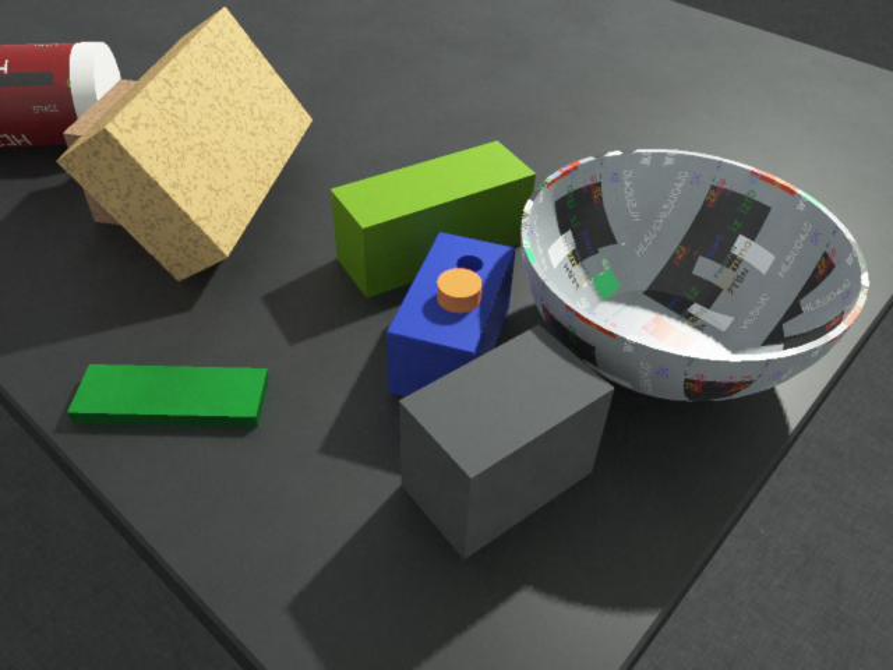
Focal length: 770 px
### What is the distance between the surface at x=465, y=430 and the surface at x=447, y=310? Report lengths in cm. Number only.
8.6

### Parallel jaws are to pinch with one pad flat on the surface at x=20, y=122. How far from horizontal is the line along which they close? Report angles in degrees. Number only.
3

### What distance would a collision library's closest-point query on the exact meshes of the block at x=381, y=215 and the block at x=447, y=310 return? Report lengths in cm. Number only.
1.4

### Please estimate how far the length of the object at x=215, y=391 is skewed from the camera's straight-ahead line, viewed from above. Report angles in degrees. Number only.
89

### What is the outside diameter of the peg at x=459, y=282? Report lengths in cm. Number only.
2.1

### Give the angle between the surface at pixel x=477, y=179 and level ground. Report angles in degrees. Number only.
0

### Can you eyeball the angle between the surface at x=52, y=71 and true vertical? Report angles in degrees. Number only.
53

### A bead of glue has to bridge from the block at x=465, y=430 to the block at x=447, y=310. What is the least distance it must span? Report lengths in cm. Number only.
1.4

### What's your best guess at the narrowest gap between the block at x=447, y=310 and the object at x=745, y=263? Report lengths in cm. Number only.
0.9

